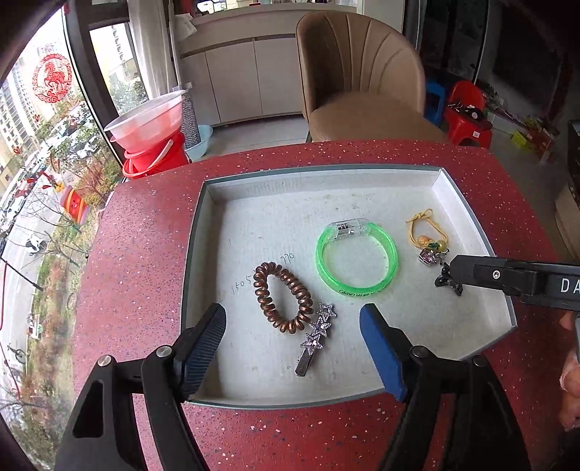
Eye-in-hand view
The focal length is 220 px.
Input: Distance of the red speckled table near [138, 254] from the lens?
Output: 21.7 centimeters
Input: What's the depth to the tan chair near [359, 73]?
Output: 68.2 centimeters
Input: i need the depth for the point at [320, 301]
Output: 18.1 centimeters
